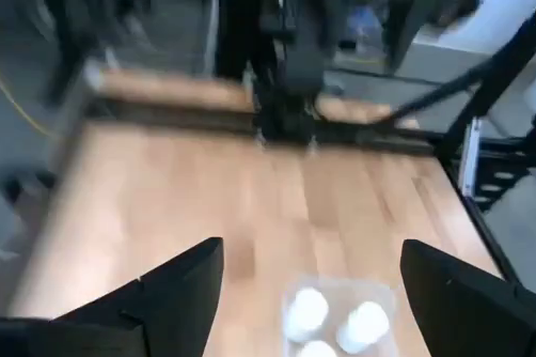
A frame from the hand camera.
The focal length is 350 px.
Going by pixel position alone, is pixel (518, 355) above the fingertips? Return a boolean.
false

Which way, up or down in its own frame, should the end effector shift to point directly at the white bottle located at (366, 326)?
down

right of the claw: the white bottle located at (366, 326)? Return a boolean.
true

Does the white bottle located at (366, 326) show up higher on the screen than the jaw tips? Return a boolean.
false

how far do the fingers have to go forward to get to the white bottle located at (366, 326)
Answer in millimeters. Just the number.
228

